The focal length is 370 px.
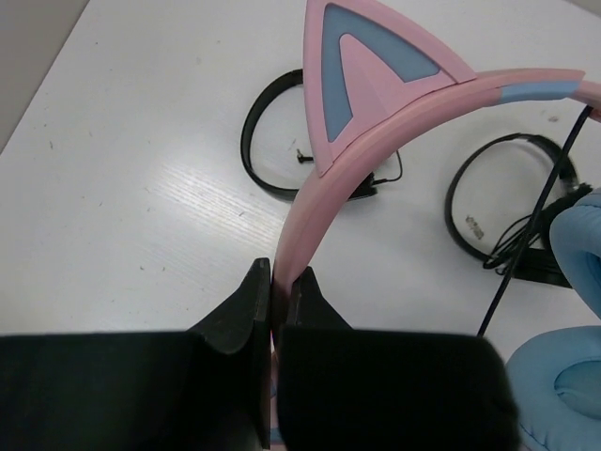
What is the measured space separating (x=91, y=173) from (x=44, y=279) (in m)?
0.135

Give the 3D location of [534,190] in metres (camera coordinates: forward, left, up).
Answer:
(0.440, -0.282, 0.046)

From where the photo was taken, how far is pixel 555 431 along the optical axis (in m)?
0.148

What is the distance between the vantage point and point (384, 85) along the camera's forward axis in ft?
0.357

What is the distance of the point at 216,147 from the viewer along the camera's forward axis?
438 millimetres

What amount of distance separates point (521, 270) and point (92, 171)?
19.61 inches

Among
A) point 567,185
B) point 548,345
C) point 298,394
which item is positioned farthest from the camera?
point 567,185

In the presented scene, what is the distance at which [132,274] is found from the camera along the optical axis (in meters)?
0.428

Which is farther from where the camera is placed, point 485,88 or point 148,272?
point 148,272

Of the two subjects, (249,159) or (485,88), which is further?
(249,159)

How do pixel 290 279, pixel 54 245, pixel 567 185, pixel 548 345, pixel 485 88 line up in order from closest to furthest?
pixel 485 88
pixel 290 279
pixel 548 345
pixel 567 185
pixel 54 245

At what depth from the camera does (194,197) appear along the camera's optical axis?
0.434 metres

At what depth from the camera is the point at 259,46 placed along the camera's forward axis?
1.464 ft

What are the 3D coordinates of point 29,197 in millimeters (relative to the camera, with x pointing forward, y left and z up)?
(431, 320, 37)

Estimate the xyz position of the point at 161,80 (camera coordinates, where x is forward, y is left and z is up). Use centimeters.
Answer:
(44.1, 16.7, 17.9)

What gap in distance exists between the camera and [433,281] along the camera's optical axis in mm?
433

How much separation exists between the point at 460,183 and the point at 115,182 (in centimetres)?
41.1

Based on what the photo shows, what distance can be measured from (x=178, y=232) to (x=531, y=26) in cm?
49.8

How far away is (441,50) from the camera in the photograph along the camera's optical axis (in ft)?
0.335

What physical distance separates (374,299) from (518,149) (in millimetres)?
252

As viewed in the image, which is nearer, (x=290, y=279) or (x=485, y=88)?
(x=485, y=88)

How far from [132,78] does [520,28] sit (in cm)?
47.9

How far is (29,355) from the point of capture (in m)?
0.035
